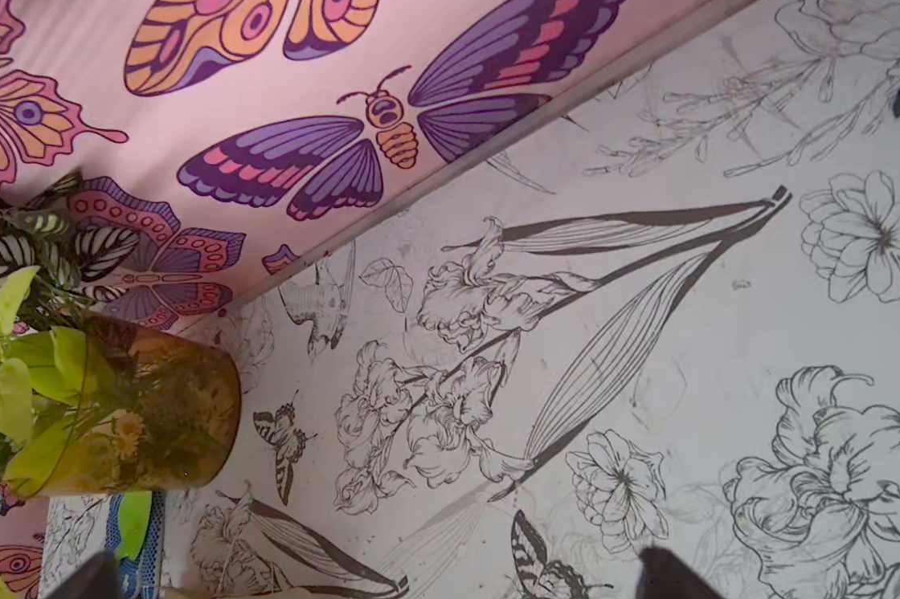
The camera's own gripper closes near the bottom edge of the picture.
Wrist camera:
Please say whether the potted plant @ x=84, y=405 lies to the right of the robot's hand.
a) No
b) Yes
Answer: a) No
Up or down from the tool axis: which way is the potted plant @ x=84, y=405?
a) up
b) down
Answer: b) down
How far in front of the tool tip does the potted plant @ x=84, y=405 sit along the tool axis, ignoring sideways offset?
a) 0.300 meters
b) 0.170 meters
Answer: a) 0.300 meters
